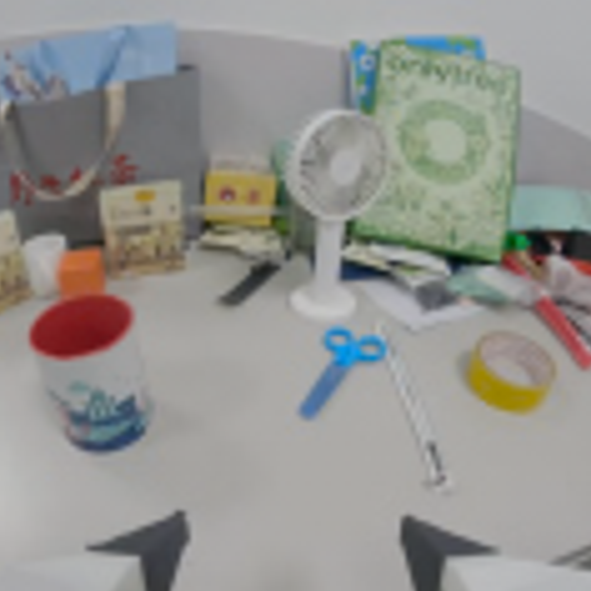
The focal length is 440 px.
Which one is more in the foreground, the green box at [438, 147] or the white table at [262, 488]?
the white table
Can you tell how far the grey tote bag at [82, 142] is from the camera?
45.2cm
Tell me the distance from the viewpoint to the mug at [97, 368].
25.6cm
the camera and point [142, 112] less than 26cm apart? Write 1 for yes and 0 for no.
0
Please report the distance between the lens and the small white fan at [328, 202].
40.5cm
